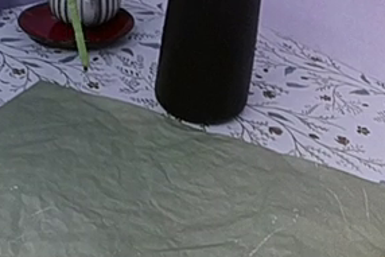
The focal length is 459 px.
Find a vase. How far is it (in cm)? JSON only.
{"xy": [210, 10], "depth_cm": 39.8}
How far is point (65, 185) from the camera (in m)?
0.348
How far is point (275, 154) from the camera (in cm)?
41.5
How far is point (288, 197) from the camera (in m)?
0.361
